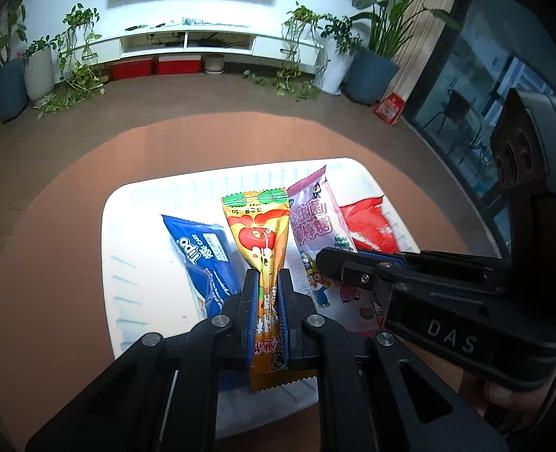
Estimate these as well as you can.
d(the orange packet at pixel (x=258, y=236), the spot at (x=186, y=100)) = 142 cm
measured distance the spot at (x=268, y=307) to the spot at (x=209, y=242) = 8 cm
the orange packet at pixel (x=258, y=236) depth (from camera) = 13 cm
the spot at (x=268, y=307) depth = 11 cm
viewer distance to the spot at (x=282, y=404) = 14 cm
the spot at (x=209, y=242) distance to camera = 17 cm
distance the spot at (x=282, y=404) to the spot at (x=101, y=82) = 198 cm
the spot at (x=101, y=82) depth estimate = 104 cm
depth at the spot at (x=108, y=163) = 24 cm
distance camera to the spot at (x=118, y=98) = 105 cm
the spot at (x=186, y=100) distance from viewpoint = 118 cm
